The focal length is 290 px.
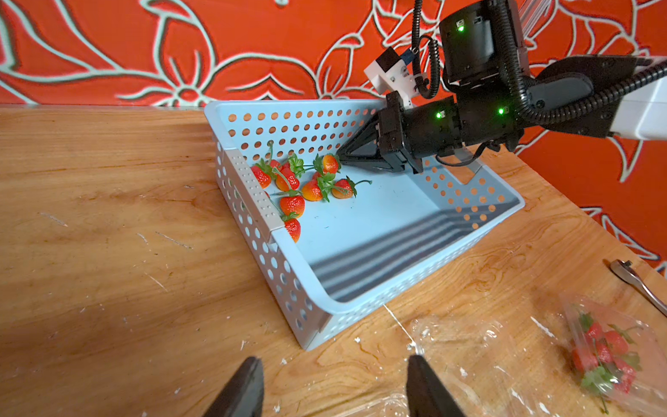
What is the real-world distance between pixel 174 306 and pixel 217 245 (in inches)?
2.35

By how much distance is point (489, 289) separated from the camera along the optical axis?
334 millimetres

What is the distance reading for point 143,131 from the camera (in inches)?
12.74

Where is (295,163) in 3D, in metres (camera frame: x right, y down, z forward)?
(-0.044, -0.049, 0.334)

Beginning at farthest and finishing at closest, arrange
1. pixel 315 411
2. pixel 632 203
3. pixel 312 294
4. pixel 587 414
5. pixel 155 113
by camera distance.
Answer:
1. pixel 632 203
2. pixel 155 113
3. pixel 587 414
4. pixel 315 411
5. pixel 312 294

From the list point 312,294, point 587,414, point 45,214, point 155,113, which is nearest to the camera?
point 312,294

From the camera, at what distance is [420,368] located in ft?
0.281

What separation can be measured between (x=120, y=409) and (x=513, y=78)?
36.2 cm

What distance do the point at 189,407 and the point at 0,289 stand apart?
0.144 m

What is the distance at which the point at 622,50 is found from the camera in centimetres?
53.4

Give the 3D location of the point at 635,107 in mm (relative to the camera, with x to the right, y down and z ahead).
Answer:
(235, -74, 222)

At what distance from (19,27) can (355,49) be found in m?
0.408

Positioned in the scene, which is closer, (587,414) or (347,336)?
(347,336)

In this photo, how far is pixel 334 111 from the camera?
1.082 ft

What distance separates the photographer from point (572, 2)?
1.890 ft

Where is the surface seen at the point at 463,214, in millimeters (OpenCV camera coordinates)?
(170, 8, 374)

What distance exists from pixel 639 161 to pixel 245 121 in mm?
715

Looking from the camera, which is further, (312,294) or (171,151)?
(171,151)

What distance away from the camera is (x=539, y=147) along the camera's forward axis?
2.191 feet

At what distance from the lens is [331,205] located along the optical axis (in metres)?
0.338

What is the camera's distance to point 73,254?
0.215 metres

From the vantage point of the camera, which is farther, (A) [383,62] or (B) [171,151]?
(A) [383,62]

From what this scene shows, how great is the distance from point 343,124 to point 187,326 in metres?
0.257
